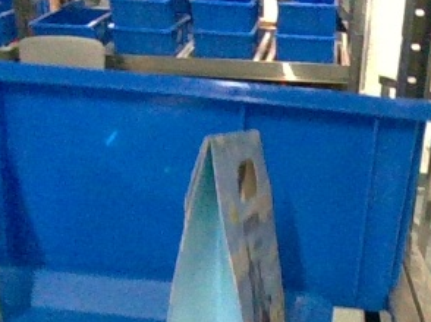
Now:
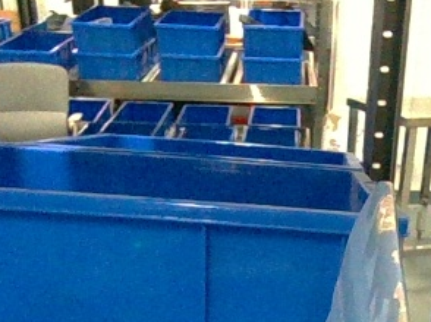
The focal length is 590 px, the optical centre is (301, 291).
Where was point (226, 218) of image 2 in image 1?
[265, 97]
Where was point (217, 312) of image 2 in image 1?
hidden
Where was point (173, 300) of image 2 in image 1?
hidden
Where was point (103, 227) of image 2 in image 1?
[147, 105]
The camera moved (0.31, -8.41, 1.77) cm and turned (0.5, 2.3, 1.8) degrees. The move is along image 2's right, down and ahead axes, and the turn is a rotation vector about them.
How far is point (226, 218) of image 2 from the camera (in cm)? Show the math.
In image 1: (265, 97)
Lens distortion: small
Corrected for the turn = (265, 97) rotated by (-0.5, -2.3, -1.8) degrees = (235, 104)
Shift in y = 104 − 218 = -114 px
Pixels from centre = 104 − 291 = -187 px
Depth = (focal length × move down − pixels from centre × move ahead) ÷ shift = (590 × (-8.41) − (-187) × 1.77) ÷ (-114) = (-4961.9 − (-330.99)) ÷ (-114) = -4630.91 ÷ (-114) = 40.6 cm
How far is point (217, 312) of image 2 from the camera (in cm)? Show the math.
In image 1: hidden, so can't triangulate
Estimated depth ≈ 42.3 cm
